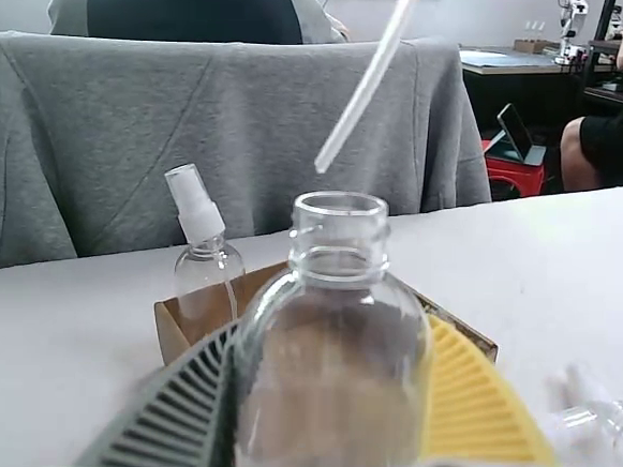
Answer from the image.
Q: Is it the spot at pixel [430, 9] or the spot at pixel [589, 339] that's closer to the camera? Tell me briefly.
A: Going with the spot at pixel [589, 339].
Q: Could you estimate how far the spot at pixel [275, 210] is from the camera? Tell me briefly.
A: It's roughly 555 millimeters from the lens.
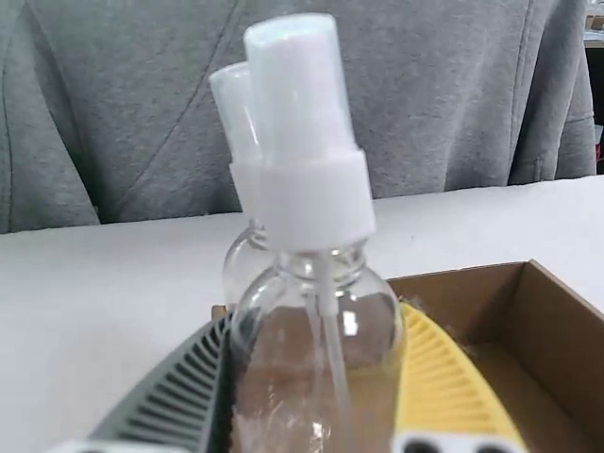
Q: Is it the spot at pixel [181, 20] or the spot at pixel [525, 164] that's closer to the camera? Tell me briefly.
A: Going with the spot at pixel [181, 20].
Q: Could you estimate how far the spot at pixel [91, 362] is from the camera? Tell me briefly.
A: It's roughly 269 millimeters from the lens.
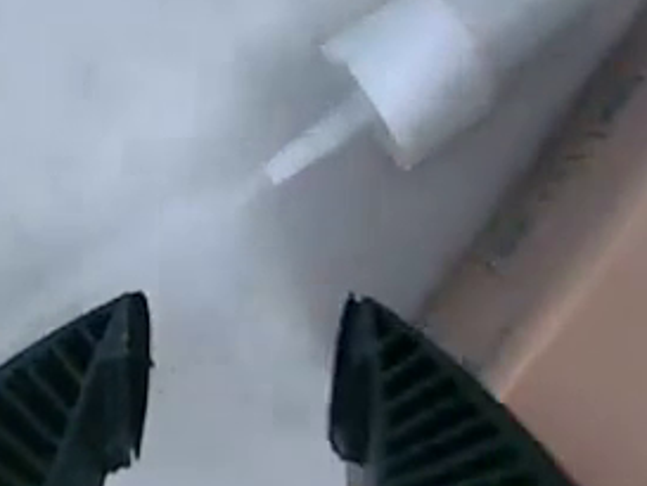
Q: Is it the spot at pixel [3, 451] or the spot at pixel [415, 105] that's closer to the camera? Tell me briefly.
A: Going with the spot at pixel [3, 451].
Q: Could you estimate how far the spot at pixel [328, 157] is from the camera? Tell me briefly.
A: It's roughly 190 millimeters from the lens.
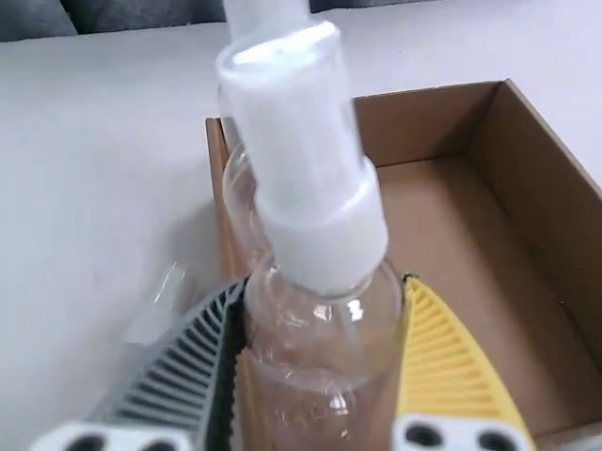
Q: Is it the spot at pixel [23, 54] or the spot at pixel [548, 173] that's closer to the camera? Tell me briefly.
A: Going with the spot at pixel [548, 173].
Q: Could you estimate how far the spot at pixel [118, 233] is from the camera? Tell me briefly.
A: It's roughly 264 millimeters from the lens.
